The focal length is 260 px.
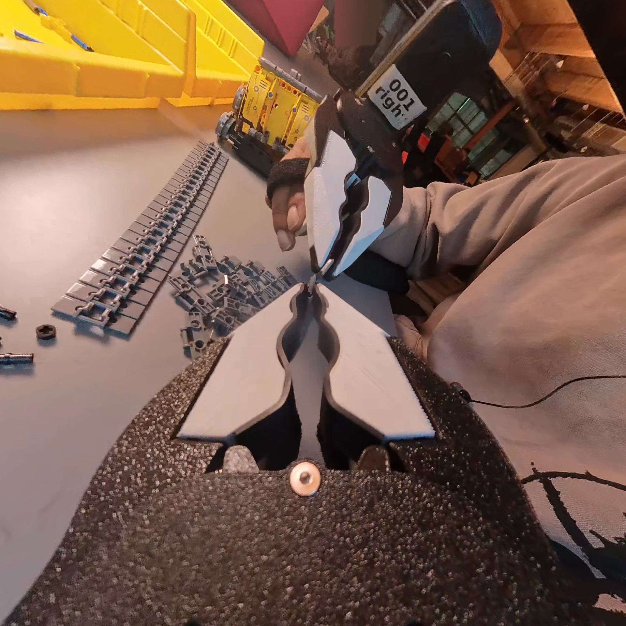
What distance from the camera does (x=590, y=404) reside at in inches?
7.44

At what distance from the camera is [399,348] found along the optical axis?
0.091 meters

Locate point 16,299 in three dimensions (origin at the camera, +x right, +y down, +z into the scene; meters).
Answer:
(-0.156, -0.007, 0.138)

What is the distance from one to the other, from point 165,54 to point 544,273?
466 millimetres

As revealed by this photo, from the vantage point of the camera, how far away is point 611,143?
388.0cm

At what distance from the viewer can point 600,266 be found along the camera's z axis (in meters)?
0.225

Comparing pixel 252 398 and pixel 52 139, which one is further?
pixel 52 139

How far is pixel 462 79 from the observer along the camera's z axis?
17.1 centimetres

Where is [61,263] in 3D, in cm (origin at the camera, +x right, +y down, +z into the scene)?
(-15.4, -3.0, 16.1)

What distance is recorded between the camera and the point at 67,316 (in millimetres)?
147

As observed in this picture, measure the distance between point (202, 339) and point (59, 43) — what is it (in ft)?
1.210

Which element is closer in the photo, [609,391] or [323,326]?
[323,326]

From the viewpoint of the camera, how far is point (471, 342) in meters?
0.278

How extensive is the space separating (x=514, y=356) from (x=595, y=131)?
6.454m

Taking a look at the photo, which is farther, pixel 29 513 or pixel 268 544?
pixel 29 513

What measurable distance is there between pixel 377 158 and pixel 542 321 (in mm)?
203

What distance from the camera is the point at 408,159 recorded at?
328.9 centimetres
